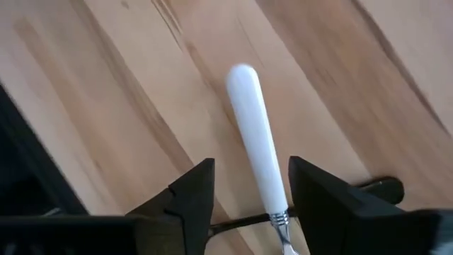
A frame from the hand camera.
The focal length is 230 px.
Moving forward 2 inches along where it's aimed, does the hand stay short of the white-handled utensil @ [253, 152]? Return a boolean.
False

